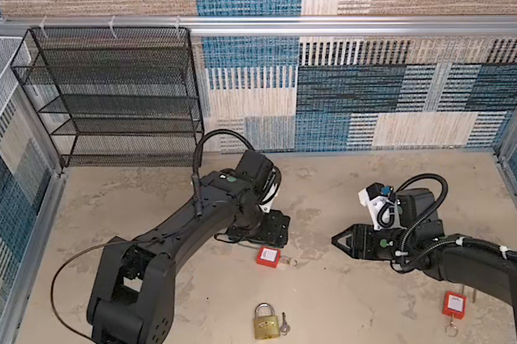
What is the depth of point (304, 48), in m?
1.050
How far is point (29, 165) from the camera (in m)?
1.141
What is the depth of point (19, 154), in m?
1.106
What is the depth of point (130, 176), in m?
1.193
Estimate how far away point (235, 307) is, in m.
0.956
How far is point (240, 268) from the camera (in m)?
1.016
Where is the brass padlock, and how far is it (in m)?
(265, 327), 0.914 m
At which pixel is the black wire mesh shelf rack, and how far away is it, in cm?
(106, 96), 112.7 cm
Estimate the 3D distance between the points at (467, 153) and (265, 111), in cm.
56.9
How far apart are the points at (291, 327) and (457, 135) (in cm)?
71.3
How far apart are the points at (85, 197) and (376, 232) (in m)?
0.712
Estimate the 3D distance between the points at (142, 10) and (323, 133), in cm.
54.1
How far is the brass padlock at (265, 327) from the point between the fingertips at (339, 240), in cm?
23.0
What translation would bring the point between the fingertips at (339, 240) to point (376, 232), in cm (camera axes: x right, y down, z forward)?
5.5, -2.2, -8.9
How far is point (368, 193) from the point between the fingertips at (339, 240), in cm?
11.9
